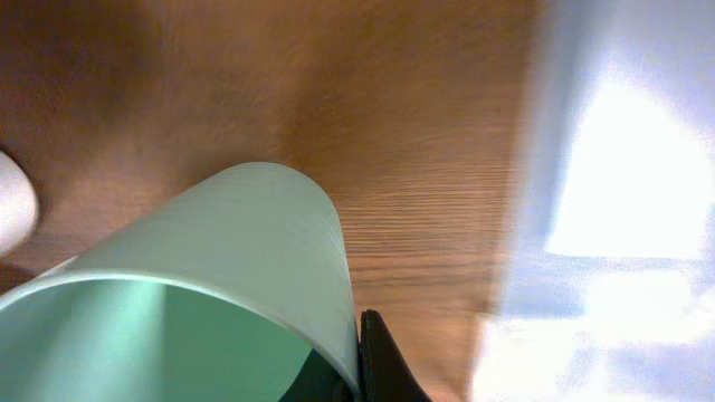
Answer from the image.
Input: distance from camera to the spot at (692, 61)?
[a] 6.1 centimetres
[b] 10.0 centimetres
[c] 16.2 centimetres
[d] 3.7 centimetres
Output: [c] 16.2 centimetres
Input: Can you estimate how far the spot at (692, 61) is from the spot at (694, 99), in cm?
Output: 1.7 centimetres
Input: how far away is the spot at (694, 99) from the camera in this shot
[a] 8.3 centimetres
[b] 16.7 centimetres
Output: [b] 16.7 centimetres
